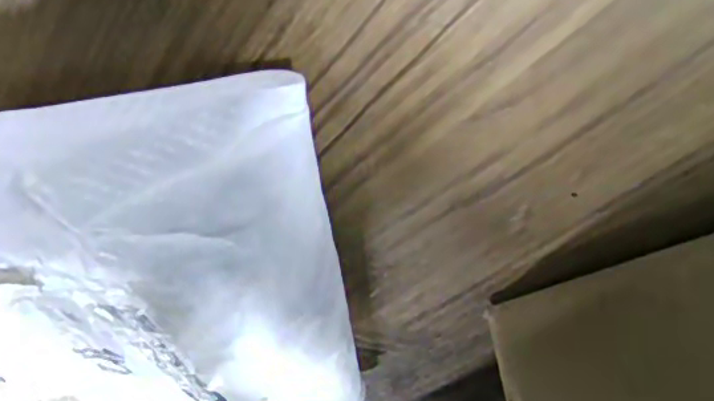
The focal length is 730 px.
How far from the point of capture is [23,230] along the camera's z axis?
131mm

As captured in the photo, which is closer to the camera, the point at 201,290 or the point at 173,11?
the point at 173,11

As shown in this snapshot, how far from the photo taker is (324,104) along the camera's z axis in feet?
0.450

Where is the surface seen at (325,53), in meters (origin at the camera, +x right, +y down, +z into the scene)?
(-0.006, -0.025, 0.128)

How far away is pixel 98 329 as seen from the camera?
153mm

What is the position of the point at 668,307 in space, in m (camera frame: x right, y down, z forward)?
(0.065, 0.024, 0.173)

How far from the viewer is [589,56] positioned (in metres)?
0.134

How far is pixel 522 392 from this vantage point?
0.184m

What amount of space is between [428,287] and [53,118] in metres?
0.107

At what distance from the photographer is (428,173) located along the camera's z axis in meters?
0.156

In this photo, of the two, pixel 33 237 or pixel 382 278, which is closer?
pixel 33 237

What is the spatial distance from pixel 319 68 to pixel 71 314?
0.244ft

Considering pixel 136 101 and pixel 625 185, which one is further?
pixel 625 185

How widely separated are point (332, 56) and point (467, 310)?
0.322 feet

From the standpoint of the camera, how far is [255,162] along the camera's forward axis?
0.436ft

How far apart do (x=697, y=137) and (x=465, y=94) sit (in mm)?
46

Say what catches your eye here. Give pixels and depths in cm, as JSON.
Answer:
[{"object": "white poly mailer", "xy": [128, 291], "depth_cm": 14.4}]

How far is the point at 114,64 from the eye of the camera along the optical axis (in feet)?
0.412
